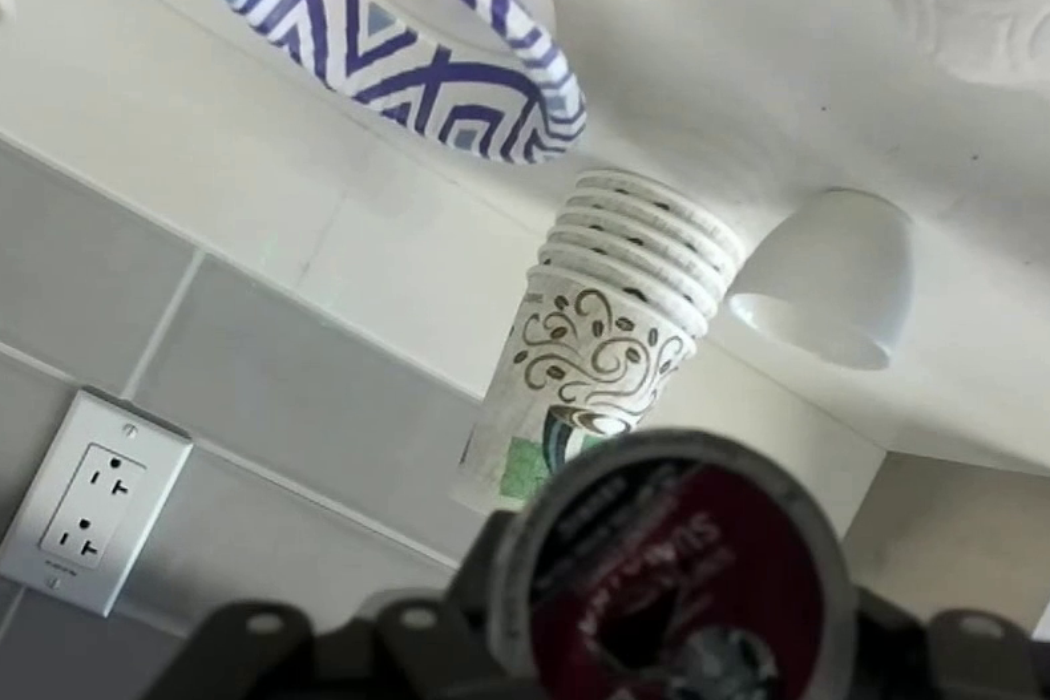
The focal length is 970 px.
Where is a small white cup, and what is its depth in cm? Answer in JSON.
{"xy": [834, 271], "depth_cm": 33.5}
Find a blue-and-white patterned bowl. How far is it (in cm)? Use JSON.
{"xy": [439, 85], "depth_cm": 38.0}
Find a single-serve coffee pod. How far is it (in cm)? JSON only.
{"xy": [681, 609], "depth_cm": 14.3}
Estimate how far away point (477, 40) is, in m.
0.359
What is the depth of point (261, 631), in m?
0.117
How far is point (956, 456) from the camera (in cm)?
62.3
